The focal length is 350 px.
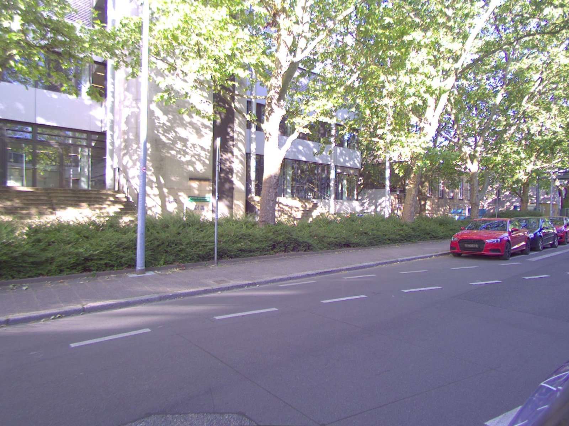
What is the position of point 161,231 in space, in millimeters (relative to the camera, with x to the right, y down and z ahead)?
(-3166, 473, 8952)

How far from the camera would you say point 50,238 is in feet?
24.4

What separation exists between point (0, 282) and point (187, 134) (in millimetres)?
12196

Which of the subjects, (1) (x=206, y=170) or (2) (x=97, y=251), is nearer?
(2) (x=97, y=251)

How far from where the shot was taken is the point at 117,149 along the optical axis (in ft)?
55.4

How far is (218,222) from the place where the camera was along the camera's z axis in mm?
11274

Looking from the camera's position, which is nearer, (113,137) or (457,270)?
(457,270)

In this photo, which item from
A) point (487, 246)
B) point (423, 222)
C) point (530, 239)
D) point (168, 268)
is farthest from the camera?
point (423, 222)

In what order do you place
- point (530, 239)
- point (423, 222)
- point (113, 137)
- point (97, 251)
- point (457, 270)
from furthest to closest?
point (423, 222), point (113, 137), point (530, 239), point (457, 270), point (97, 251)

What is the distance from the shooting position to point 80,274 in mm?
7107

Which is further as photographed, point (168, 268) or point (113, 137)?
point (113, 137)

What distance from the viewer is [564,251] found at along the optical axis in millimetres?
14598

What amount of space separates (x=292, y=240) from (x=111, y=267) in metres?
5.48

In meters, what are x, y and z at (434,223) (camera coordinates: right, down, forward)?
(7.42, 0.49, 17.82)

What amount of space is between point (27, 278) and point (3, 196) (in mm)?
8345

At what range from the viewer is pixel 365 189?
45.3m

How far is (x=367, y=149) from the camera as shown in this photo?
37993 mm

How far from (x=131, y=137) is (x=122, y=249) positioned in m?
9.68

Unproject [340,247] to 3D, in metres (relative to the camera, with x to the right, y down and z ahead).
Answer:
(2.01, 1.21, 12.83)

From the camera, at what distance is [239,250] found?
32.6 feet

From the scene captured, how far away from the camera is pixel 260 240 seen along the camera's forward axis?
34.8 feet

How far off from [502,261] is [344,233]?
500cm

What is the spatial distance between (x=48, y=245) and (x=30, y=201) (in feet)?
22.7
